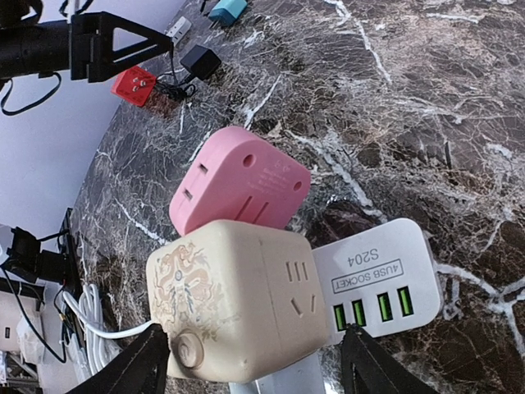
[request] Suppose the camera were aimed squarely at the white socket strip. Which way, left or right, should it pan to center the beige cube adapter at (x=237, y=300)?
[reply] Left
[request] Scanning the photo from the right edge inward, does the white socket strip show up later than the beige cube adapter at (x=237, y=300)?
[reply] No
